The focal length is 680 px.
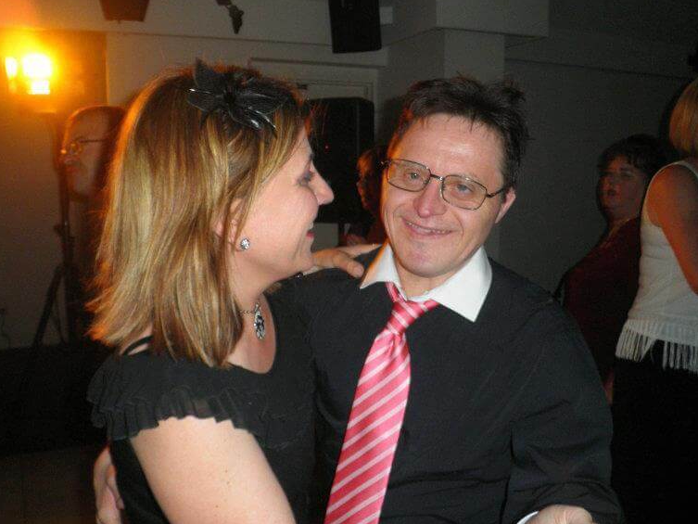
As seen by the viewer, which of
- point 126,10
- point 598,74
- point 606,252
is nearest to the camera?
point 606,252

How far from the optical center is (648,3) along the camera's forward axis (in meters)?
6.73

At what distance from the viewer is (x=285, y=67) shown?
5464mm

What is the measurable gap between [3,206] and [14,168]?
44 cm

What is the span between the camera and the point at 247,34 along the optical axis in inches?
204

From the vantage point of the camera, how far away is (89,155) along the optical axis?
315 centimetres

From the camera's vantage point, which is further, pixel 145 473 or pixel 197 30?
pixel 197 30

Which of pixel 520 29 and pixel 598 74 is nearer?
pixel 520 29

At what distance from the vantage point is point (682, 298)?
95.8 inches

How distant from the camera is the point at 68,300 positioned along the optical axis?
21.0 ft

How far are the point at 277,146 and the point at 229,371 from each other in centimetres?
42

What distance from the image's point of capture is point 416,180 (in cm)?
162

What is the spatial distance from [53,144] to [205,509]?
7.38 m

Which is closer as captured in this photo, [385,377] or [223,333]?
[223,333]

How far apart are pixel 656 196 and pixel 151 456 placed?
205 centimetres

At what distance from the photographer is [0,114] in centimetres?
727

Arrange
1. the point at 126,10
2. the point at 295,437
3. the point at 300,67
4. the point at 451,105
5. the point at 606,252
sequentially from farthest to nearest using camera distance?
1. the point at 300,67
2. the point at 126,10
3. the point at 606,252
4. the point at 451,105
5. the point at 295,437

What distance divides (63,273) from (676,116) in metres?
4.97

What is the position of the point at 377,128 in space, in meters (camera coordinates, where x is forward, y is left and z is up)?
(5.67, -0.24, 1.11)

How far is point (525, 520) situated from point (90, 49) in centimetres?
493

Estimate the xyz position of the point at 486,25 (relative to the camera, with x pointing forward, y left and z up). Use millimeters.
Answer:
(4808, -953, 1646)

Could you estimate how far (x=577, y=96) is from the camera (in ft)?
21.7

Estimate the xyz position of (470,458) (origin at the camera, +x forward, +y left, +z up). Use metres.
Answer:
(1.42, -0.25, -0.41)
